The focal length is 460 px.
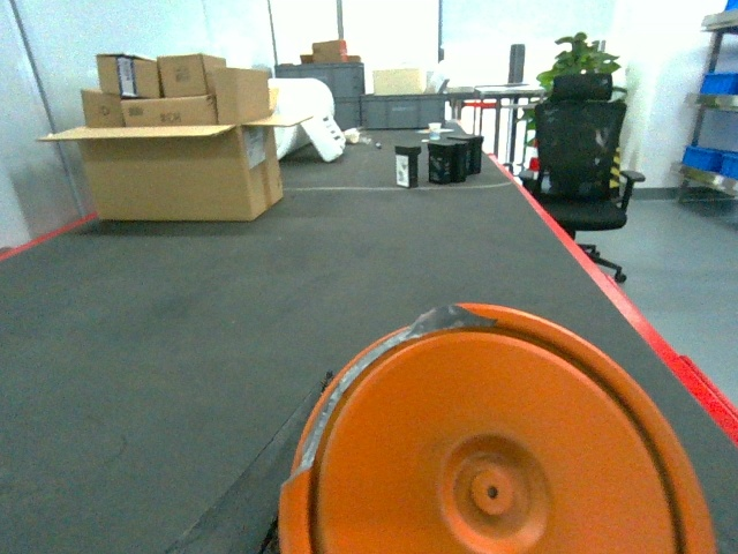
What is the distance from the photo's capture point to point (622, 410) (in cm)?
7.1

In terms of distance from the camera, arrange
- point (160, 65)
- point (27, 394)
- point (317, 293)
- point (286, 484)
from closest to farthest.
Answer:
point (286, 484) → point (27, 394) → point (317, 293) → point (160, 65)

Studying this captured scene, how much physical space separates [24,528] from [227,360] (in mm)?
281

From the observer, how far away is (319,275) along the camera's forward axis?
0.913 meters

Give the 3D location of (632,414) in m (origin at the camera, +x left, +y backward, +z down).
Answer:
(-0.039, -0.070, 0.019)

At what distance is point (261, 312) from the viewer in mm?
780

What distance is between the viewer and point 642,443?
0.069 meters

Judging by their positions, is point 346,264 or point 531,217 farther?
point 531,217

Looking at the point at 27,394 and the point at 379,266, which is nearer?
the point at 27,394

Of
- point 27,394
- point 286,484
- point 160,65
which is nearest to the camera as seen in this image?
point 286,484

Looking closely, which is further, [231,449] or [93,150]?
[93,150]

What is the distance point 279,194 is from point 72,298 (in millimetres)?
726

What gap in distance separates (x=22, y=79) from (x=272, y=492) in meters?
1.525

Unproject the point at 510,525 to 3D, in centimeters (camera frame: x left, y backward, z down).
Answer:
(-2.1, -7.2, 3.7)

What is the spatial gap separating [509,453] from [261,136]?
134.2 centimetres

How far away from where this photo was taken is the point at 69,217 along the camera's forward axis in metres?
1.336

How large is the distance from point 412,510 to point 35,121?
5.002 feet

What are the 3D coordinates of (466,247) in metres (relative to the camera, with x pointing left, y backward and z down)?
(-0.200, -1.031, -0.088)

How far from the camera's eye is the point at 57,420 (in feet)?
1.789

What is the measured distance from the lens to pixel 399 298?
81.3cm

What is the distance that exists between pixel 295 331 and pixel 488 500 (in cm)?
66.2

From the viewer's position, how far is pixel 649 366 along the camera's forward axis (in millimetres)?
603

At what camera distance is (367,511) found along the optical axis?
0.073m
